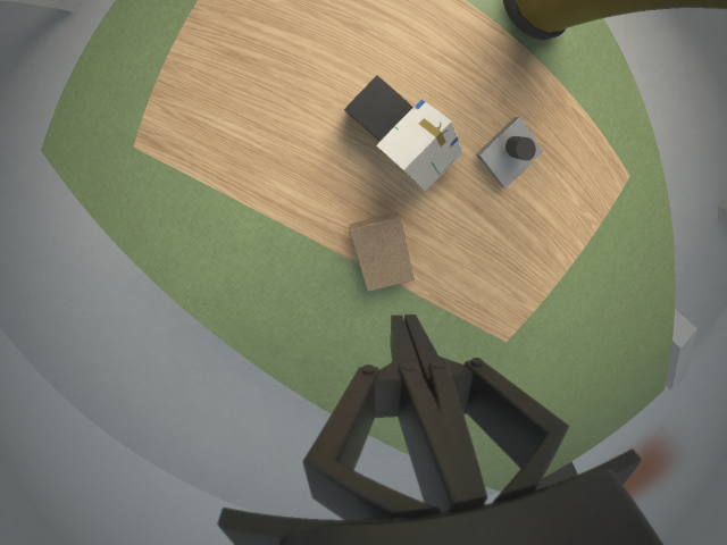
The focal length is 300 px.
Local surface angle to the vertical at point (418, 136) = 53 deg
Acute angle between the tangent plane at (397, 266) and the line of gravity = 90 deg
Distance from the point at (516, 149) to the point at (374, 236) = 19.4 cm
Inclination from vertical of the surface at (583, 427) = 90 deg
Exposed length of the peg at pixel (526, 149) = 2.6 cm
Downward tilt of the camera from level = 63 deg
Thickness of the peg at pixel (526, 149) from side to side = 2.7 cm
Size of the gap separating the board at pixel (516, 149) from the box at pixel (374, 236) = 12.0 cm
